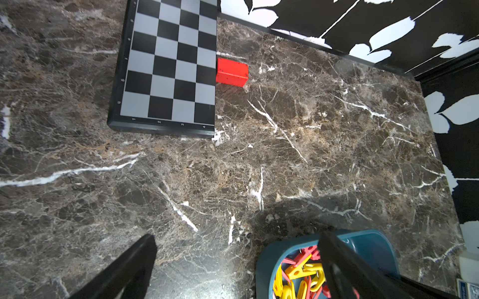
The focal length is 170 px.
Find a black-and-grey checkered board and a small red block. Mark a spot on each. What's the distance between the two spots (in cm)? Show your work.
Black-and-grey checkered board: at (169, 67), depth ~ 25.9 cm
Small red block: at (231, 72), depth ~ 29.6 cm
Gap across the image ~ 9.6 cm
Depth gap = 29.6 - 25.9 = 3.7 cm
Distance = sqrt(gap across the image**2 + depth gap**2) = sqrt(9.6**2 + 3.7**2) = 10.3 cm
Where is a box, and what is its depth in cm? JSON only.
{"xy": [269, 253], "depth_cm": 24.6}
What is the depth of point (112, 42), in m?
0.268
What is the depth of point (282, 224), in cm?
29.5
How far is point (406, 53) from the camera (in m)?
0.506
